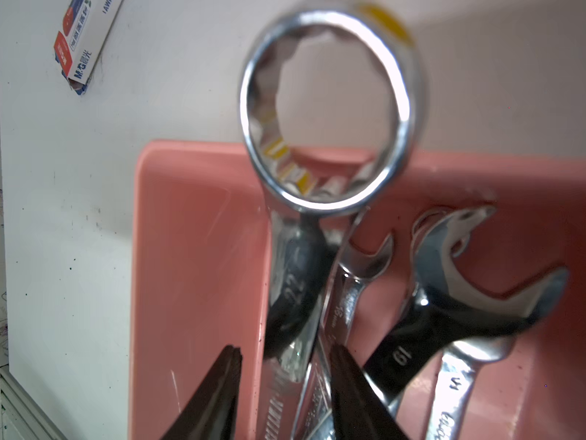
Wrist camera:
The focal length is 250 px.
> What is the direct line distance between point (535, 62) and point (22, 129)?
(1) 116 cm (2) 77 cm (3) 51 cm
(3)
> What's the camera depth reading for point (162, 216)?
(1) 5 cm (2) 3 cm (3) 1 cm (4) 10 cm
(4)
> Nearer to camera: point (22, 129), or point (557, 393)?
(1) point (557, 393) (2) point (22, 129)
(1)
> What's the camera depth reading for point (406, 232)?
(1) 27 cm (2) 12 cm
(2)
